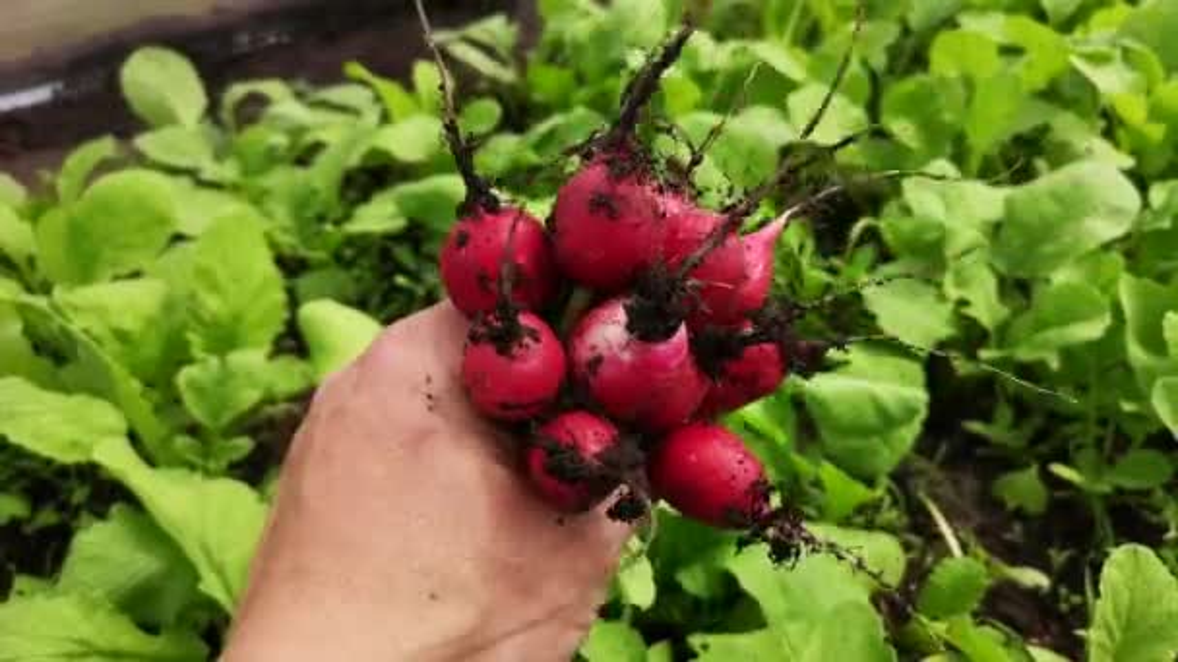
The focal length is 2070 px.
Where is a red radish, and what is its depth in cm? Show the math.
Pixel: (615, 192)
Endpoints: (588, 287), (682, 26)
Size in the image = √((682 − 588)² + (287 − 26)²) = 277 px
Physical size ≈ 7.5 cm
Depth = focal length × physical size ÷ size in the image = 2070 × 7.5 ÷ 277 = 56.0 cm
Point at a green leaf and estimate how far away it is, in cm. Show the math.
Pixel: (196, 517)
Endpoints: (107, 440), (248, 566)
Size in the image = √((248 − 107)² + (566 − 440)²) = 189 px
Physical size ≈ 6.5 cm
Depth = focal length × physical size ÷ size in the image = 2070 × 6.5 ÷ 189 = 71.2 cm
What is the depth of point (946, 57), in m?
0.910
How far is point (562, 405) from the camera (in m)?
0.566
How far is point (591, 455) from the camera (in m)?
0.543
